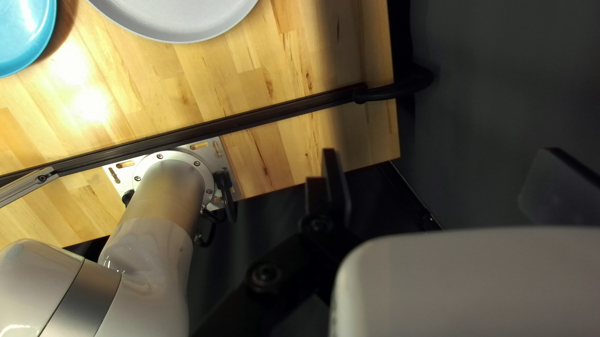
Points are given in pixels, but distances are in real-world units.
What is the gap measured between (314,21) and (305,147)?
191mm

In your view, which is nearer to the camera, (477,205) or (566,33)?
(566,33)

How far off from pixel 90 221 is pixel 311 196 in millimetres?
574

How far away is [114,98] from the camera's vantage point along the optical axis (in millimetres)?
470

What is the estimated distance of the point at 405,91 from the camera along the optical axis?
46.7 cm

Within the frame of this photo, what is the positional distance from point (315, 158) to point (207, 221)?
23.1 cm

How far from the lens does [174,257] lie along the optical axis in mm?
355

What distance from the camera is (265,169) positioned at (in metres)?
0.56

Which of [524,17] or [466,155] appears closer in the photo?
[524,17]

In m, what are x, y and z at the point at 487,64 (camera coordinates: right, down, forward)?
(0.239, -0.129, 0.415)

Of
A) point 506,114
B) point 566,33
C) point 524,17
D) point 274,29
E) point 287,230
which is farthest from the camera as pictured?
point 287,230

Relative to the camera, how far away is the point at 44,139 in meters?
0.49

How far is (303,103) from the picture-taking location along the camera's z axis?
50.4 cm

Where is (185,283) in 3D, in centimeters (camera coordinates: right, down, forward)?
(-11.5, 12.1, 34.3)

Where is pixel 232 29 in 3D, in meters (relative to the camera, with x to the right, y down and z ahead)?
(-0.086, -0.185, 0.445)

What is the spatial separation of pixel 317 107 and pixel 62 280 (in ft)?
1.23

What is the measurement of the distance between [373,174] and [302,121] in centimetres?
42.4

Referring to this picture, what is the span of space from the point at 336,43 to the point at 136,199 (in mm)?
344

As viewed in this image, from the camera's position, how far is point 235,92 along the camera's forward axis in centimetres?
48.7

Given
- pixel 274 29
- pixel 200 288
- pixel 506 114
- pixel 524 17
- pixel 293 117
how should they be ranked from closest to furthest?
pixel 524 17 → pixel 506 114 → pixel 274 29 → pixel 293 117 → pixel 200 288

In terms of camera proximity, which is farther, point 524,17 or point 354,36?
point 354,36

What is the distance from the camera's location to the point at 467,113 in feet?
1.60

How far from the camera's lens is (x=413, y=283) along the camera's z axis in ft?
0.22
